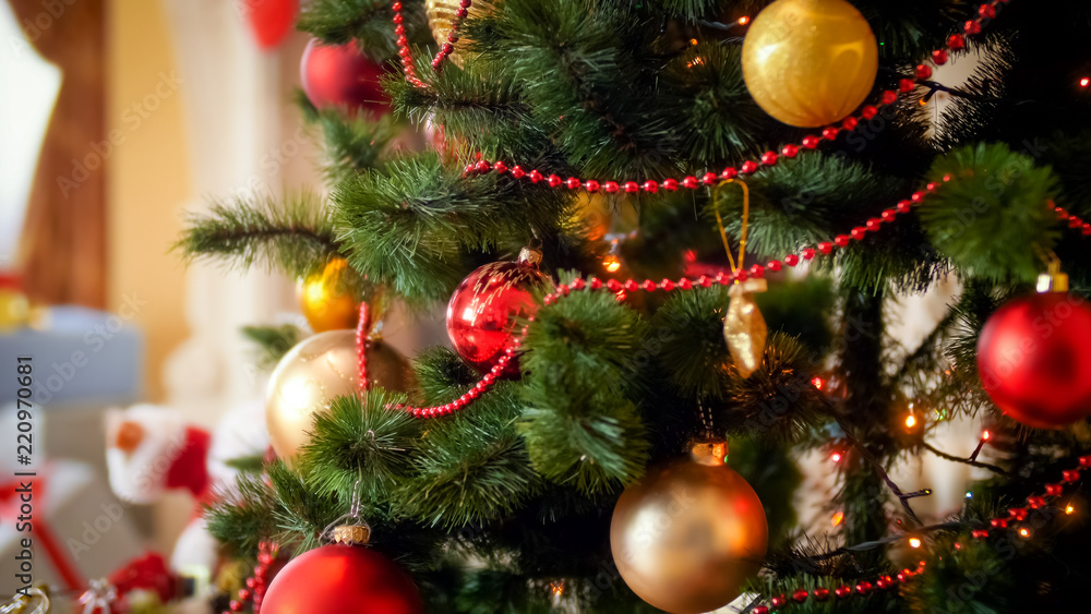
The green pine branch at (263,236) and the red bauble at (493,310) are 16.2 cm apart.
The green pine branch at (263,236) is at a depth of 50.4 cm.
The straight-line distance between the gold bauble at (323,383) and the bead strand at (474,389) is 10.3 cm.
